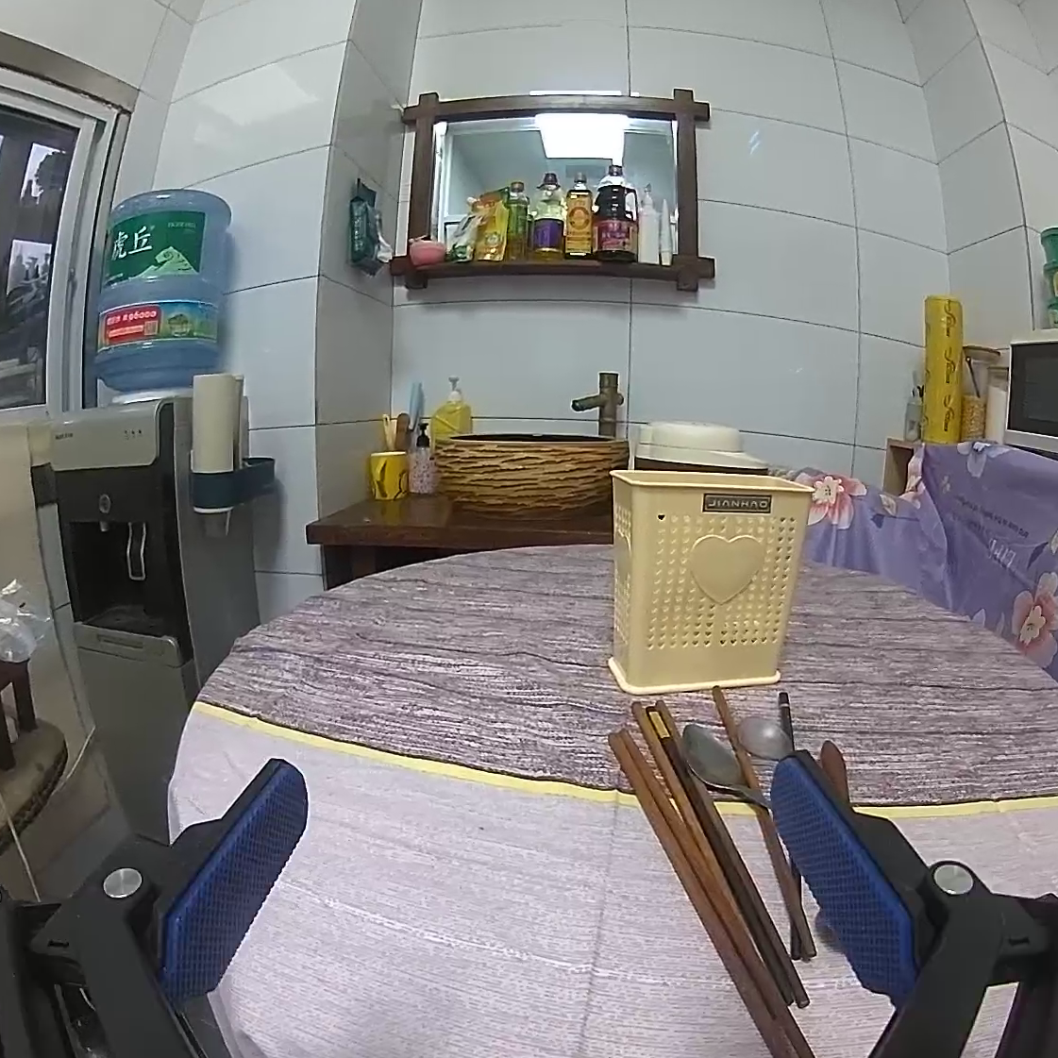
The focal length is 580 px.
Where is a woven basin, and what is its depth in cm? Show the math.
Pixel: (508, 474)
Opposite edges: (532, 435), (532, 512)
Span in pixels = 512 - 435 = 77 px
Physical span: about 13.4 cm
Depth = focal length * physical span / span in pixels = 580 * 13.4 / 77 = 100.9 cm
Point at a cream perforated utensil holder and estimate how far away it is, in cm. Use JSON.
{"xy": [707, 546], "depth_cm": 38.4}
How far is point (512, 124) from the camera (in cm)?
112.4
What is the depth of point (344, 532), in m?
1.005
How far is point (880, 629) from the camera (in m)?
0.528
